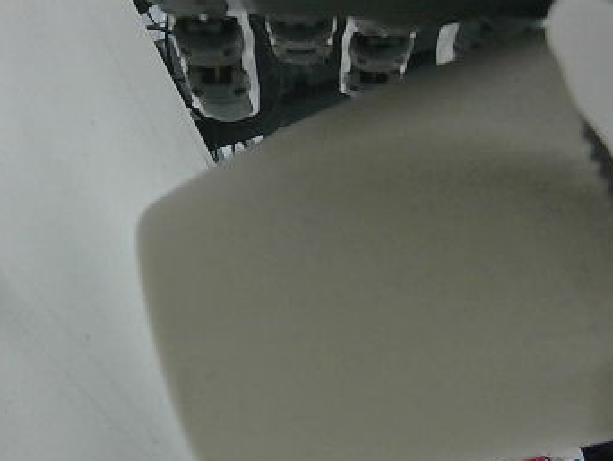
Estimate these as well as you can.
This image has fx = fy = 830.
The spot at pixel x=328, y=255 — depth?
Roughly 120 mm from the viewpoint.
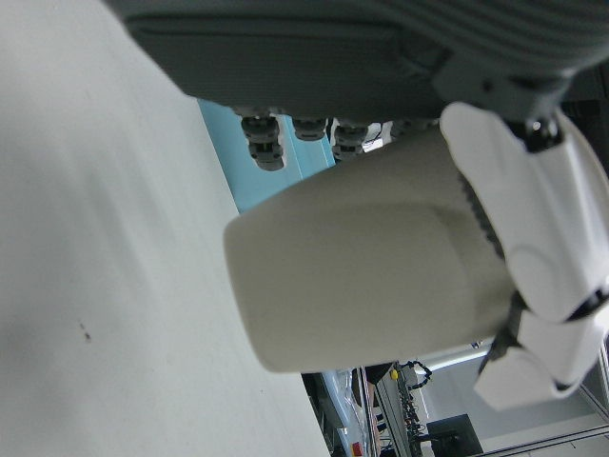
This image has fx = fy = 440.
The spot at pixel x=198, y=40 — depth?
Roughly 75 mm from the viewpoint.
